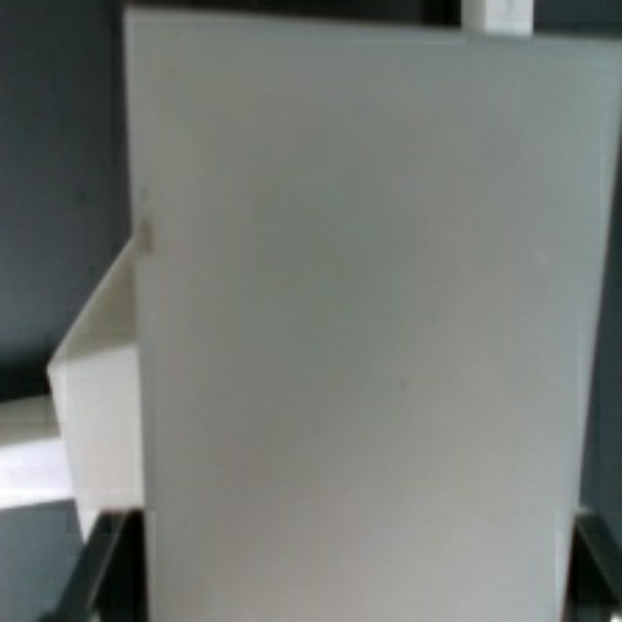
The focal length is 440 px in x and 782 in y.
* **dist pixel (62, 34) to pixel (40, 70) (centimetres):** 1.5
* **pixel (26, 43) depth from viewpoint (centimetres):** 20.7
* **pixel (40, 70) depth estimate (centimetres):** 20.9
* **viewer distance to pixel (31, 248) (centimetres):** 22.6
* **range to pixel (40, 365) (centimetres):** 23.9
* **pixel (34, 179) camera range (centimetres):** 22.0
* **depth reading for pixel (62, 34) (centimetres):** 20.7
